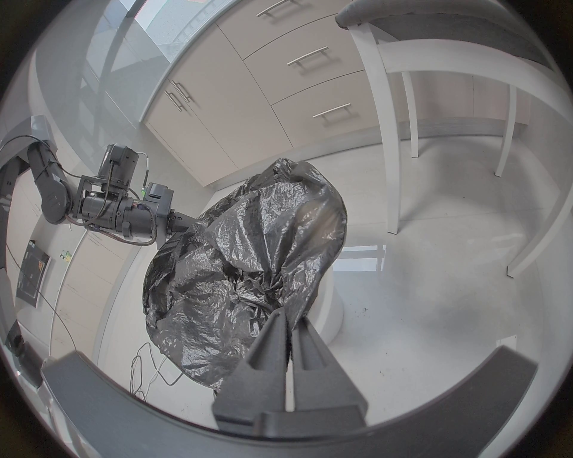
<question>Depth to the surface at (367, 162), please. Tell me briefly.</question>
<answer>Roughly 555mm.</answer>
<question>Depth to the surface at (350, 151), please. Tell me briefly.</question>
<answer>Roughly 660mm.</answer>
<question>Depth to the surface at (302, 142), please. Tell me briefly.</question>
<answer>Roughly 657mm.</answer>
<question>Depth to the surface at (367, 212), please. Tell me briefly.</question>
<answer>Roughly 427mm.</answer>
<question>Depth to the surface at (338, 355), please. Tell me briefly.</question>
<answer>Roughly 252mm.</answer>
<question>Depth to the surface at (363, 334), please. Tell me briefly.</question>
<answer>Roughly 257mm.</answer>
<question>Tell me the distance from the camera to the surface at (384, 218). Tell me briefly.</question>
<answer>Somewhere near 389mm.</answer>
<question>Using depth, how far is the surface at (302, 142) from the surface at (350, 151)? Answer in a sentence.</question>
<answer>My estimate is 237mm.</answer>
